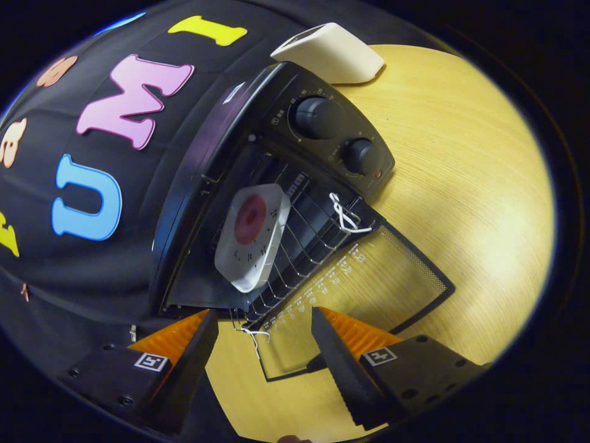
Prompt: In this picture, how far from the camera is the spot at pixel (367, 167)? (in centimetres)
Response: It's about 16.6 cm away.

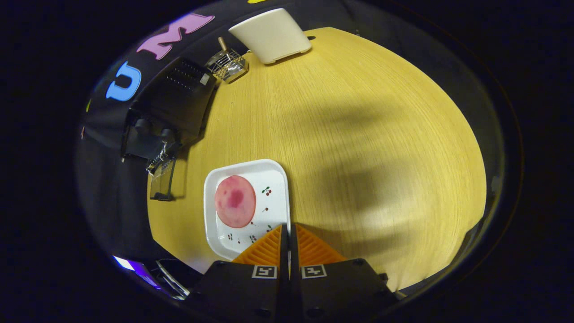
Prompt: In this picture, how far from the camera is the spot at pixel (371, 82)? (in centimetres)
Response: It's about 15.2 cm away.

